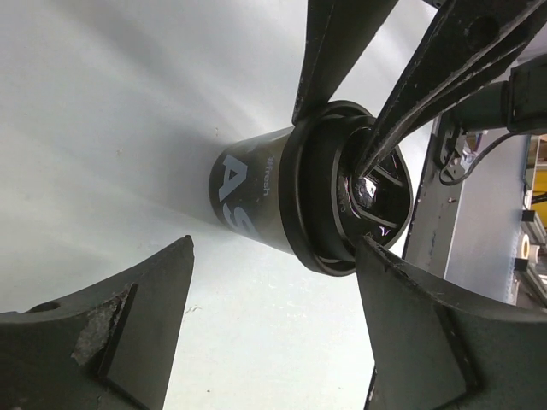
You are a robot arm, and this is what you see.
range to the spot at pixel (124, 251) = 0.187 meters.
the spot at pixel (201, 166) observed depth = 0.218 meters.
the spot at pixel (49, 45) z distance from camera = 0.161 meters.
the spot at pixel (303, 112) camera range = 0.158 meters.
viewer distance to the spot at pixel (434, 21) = 0.107 meters.
